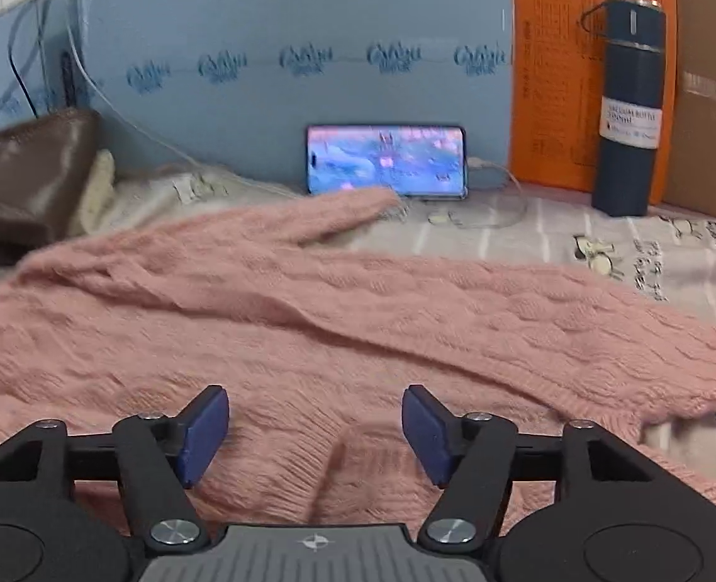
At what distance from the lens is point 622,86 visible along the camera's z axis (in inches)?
14.36

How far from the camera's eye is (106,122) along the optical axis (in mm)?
456

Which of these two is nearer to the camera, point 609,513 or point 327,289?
point 609,513

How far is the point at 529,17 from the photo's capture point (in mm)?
430

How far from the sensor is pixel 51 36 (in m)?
0.429

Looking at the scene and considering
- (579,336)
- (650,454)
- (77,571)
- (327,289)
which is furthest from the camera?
(327,289)

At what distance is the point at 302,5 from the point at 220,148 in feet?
0.578

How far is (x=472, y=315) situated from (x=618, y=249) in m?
0.150

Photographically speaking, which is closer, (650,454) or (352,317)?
(650,454)

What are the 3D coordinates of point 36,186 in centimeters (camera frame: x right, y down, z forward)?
(-28.5, -9.4, 34.0)

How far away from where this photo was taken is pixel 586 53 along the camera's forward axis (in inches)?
16.76

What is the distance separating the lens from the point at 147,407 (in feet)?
0.578

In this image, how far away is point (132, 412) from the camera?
0.568ft

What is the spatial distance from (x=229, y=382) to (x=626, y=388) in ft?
0.565

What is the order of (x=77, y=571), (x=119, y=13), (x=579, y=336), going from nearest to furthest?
(x=77, y=571)
(x=579, y=336)
(x=119, y=13)

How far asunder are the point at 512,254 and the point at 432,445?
0.786 ft

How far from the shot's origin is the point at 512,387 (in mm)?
189

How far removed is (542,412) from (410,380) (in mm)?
59

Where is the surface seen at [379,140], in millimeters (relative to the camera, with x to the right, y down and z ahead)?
(23, -150, 454)

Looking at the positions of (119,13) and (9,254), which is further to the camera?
(119,13)

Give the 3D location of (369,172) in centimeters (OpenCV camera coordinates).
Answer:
(1.3, -11.7, 45.8)

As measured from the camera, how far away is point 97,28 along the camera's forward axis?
0.402m

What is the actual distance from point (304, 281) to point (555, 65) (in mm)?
395
